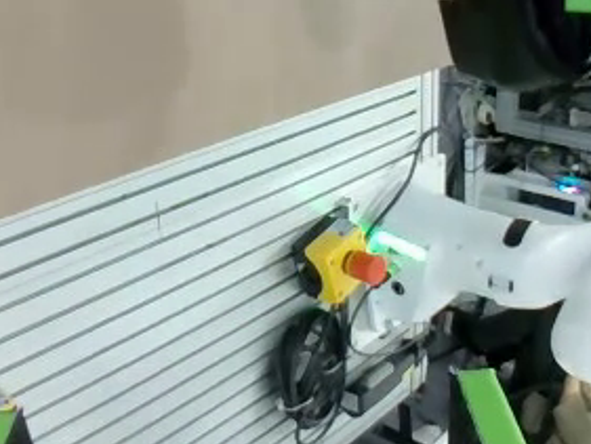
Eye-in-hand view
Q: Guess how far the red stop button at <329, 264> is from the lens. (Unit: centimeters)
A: Close to 90.9cm.
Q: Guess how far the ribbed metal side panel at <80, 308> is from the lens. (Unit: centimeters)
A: Close to 71.1cm.
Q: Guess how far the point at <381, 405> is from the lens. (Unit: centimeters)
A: Close to 121.3cm.
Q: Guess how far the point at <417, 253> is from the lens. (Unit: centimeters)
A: Close to 99.9cm.
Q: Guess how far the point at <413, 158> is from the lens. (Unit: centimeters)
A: Close to 109.1cm.
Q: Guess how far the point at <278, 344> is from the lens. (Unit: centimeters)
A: Close to 96.7cm.
